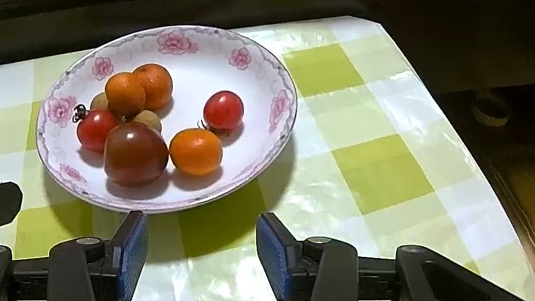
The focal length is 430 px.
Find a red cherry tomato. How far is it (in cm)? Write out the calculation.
Position in the image: (224, 108)
Edges: (203, 110), (243, 110)
Size in the image = 243 - 203 = 40 px
Actual size ≈ 2.7 cm
Depth = focal length * actual size / size in the image = 430 * 2.7 / 40 = 29.0 cm
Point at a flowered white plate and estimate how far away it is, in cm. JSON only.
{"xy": [204, 61], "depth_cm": 35.2}
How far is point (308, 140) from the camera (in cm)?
30.2
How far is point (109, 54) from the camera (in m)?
0.350
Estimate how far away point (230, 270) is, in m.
0.237
